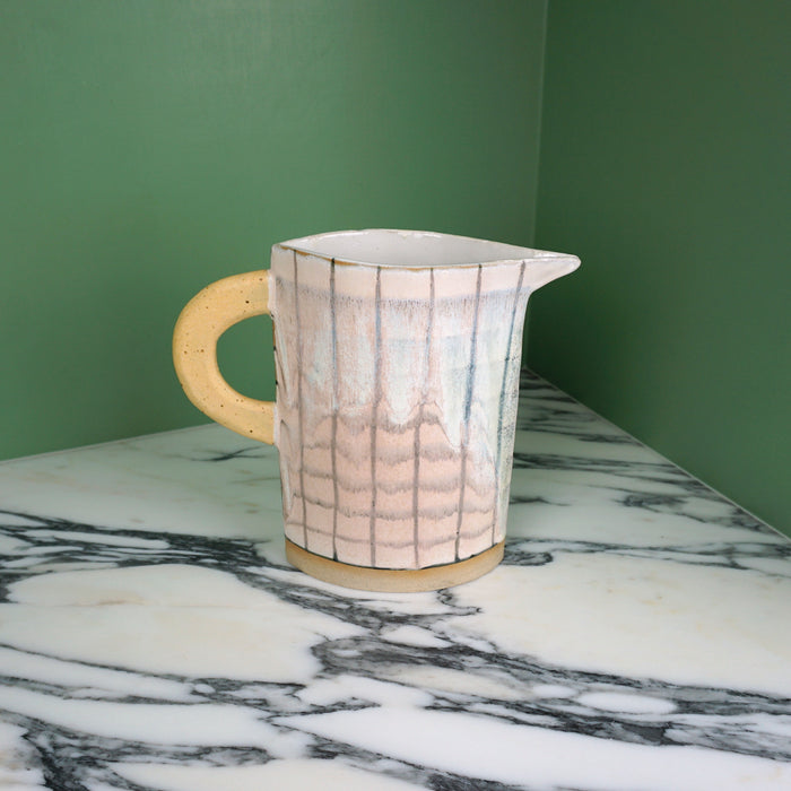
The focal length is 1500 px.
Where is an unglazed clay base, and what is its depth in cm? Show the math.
Location: (394, 575)
Opposite edges: (288, 559), (489, 571)
Span in pixels = sqrt((489 - 288)^2 + (571 - 559)^2) = 201 px
True span: about 8.5 cm
Distance from the camera = focal length * true span / span in pixels = 1500 * 8.5 / 201 = 63.4 cm
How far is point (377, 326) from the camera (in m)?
0.596
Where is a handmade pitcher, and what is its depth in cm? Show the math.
Location: (380, 396)
Opposite edges: (353, 233), (417, 589)
Span in pixels = sqrt((417 - 353)^2 + (589 - 233)^2) = 362 px
True span: about 14.9 cm
Distance from the camera = focal length * true span / span in pixels = 1500 * 14.9 / 362 = 61.7 cm
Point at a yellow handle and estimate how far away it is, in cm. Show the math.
Location: (205, 351)
Opposite edges: (218, 281), (227, 426)
Span in pixels = sqrt((227 - 218)^2 + (426 - 281)^2) = 145 px
True span: about 6.2 cm
Distance from the camera = focal length * true span / span in pixels = 1500 * 6.2 / 145 = 64.1 cm
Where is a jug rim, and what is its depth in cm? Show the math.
Location: (419, 235)
Opposite edges: (275, 244), (577, 258)
Span in pixels = sqrt((577 - 275)^2 + (258 - 244)^2) = 302 px
True span: about 13.3 cm
Distance from the camera = focal length * true span / span in pixels = 1500 * 13.3 / 302 = 66.1 cm
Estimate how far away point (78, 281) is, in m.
0.754
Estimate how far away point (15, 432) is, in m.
0.758
